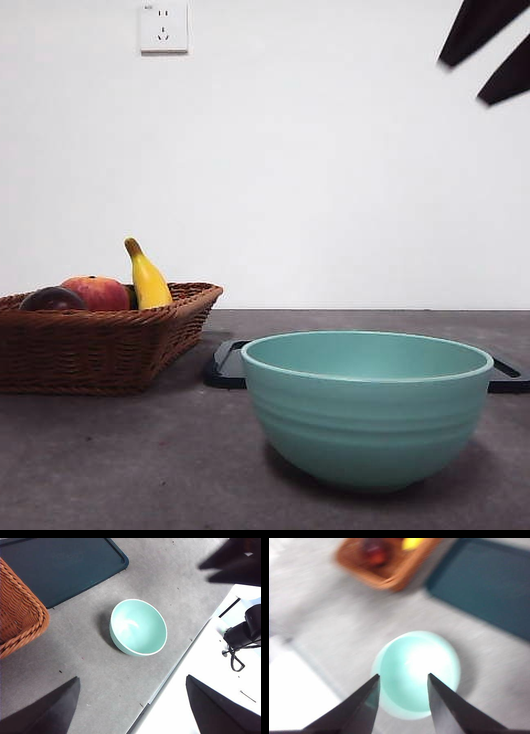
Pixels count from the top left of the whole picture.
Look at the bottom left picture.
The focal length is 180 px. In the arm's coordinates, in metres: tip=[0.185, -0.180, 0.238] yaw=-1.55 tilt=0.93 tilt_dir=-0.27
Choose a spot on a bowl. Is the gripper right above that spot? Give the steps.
Bowl: at (139, 628)
Where the gripper would land: (85, 717)
Error right in the picture ≈ 0.094 m
Error up in the picture ≈ 0.186 m
Picture right, in the arm's axes = (cos(yaw), sin(yaw)) = (cos(-1.55), sin(-1.55)) = (0.021, -1.000)
Picture up, in the arm's axes = (-sin(yaw), cos(yaw)) = (1.000, 0.021)
Move = error right * picture right + error up * picture up = 0.094 * (0.021, -1.000) + 0.186 * (1.000, 0.021) = (0.188, -0.090) m
Goal = tip + move = (0.185, -0.180) + (0.188, -0.090) = (0.373, -0.270) m
Length of the move = sqrt(0.188^2 + (-0.090)^2) = 0.208 m
Lined up (within 0.02 m)? 0.208 >= 0.02, so no
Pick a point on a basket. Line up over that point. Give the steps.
Basket: at (18, 611)
Where the gripper would land: (85, 717)
Error right in the picture ≈ -0.129 m
Error up in the picture ≈ 0.145 m
Picture right, in the arm's axes = (cos(yaw), sin(yaw)) = (cos(-1.55), sin(-1.55)) = (0.021, -1.000)
Picture up, in the arm's axes = (-sin(yaw), cos(yaw)) = (1.000, 0.021)
Move = error right * picture right + error up * picture up = -0.129 * (0.021, -1.000) + 0.145 * (1.000, 0.021) = (0.142, 0.132) m
Goal = tip + move = (0.185, -0.180) + (0.142, 0.132) = (0.327, -0.048) m
Length of the move = sqrt(0.142^2 + 0.132^2) = 0.194 m
Lined up before moving (within 0.02 m)? 0.194 >= 0.02, so no
